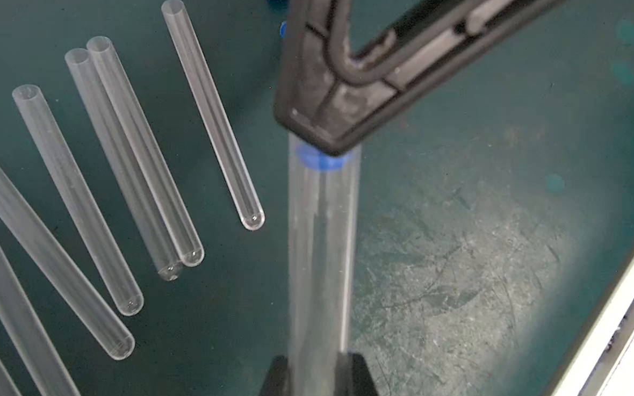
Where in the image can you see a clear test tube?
(322,267)

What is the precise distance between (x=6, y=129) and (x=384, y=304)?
0.26 metres

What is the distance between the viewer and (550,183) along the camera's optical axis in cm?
21.8

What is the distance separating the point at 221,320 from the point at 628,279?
23.4 cm

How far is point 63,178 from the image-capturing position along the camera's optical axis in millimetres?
219

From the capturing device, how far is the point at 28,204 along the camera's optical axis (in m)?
0.22

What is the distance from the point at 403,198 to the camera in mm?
217

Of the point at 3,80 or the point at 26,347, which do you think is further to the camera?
the point at 3,80

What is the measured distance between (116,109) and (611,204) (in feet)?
1.01

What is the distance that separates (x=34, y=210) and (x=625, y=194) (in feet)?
1.17

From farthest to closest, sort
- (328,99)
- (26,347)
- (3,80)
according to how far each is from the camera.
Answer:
(3,80), (26,347), (328,99)

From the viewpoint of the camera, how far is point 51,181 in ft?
0.72

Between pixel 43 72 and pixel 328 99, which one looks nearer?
pixel 328 99

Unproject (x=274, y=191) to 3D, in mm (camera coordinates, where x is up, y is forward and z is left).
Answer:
(4, 218, 26)

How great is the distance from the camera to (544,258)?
211 millimetres

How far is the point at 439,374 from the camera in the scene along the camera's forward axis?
0.664ft

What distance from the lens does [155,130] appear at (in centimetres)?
22.4

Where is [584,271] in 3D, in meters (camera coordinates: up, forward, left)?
(-0.039, 0.210, -0.154)
